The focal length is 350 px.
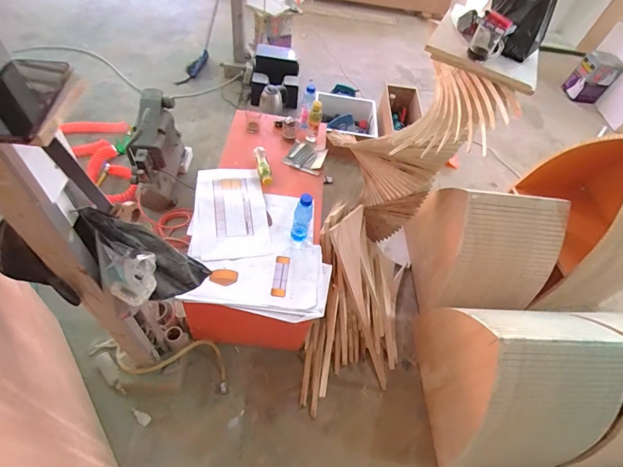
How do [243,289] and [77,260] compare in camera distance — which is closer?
[77,260]

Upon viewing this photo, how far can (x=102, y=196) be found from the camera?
69.8 centimetres

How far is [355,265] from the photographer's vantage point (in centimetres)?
140.6

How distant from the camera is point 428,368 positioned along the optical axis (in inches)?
56.13

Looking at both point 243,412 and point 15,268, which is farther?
point 243,412

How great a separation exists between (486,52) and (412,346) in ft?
3.942

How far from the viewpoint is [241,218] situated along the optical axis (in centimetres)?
130.8

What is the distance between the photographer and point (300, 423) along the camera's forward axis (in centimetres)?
134.6

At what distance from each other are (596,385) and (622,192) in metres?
0.722

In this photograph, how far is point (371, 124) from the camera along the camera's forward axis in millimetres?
2172

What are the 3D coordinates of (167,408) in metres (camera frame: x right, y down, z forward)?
(-0.539, 0.654, 1.309)

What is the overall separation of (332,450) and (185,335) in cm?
70.8

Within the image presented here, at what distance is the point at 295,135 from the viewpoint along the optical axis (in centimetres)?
162.5

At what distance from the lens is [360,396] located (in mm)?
1443

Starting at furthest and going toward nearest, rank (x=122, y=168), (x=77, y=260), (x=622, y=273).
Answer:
(x=122, y=168), (x=622, y=273), (x=77, y=260)

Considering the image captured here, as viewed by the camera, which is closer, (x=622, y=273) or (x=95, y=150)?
(x=622, y=273)

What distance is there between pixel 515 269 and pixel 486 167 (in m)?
0.906

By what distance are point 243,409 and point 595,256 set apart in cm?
155.1

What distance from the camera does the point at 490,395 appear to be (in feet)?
3.453

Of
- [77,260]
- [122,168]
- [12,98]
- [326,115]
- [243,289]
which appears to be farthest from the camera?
[326,115]

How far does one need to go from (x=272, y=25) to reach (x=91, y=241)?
2138 mm

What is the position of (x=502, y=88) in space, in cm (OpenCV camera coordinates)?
(56.7, -43.0, 103.6)

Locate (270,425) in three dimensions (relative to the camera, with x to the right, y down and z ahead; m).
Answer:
(-0.157, 0.734, 1.338)
